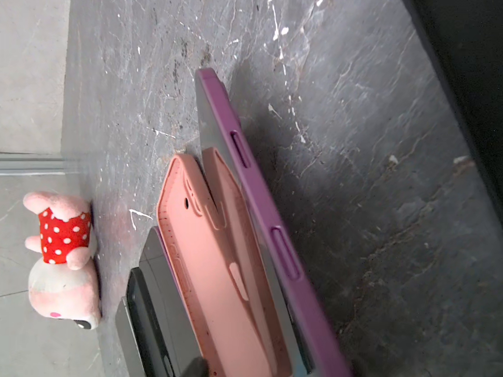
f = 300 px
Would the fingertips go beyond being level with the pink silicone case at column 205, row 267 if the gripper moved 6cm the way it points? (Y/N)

N.

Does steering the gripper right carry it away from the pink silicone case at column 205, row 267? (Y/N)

Y.

